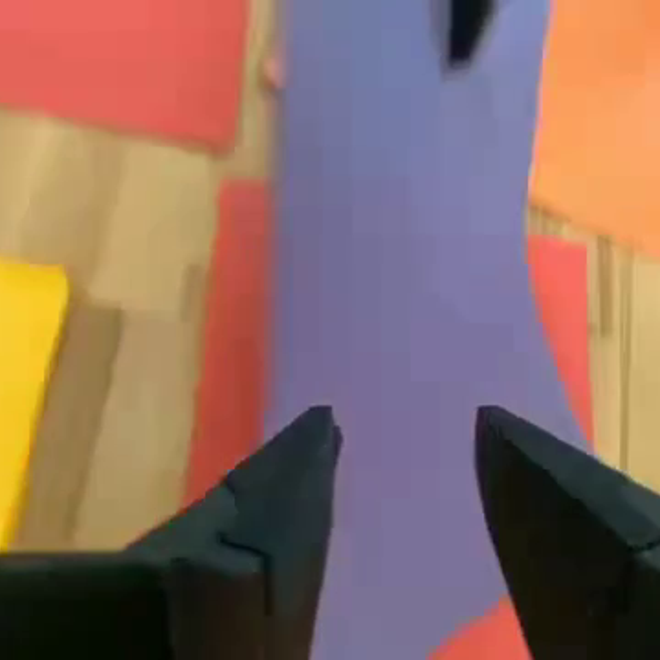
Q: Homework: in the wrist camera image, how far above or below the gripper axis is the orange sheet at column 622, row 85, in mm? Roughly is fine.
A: up: 81
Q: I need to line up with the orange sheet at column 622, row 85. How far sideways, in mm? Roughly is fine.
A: right: 182
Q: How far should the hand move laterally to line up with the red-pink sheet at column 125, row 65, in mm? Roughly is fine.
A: left: 138
